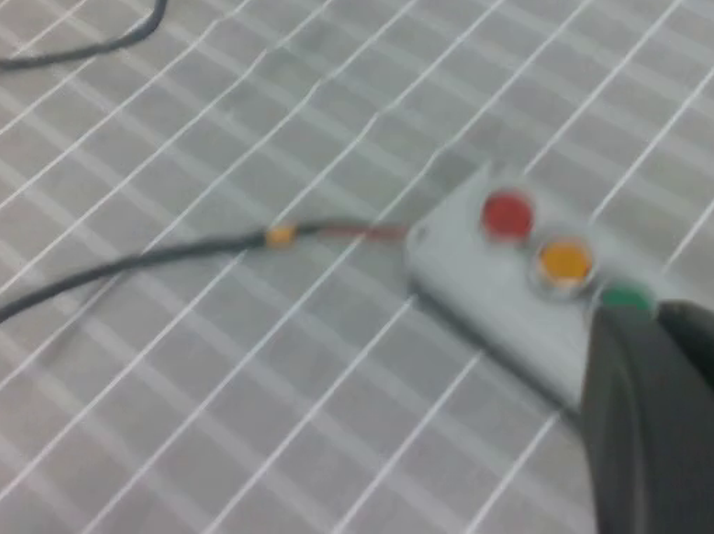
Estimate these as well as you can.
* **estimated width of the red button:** 2.4 cm
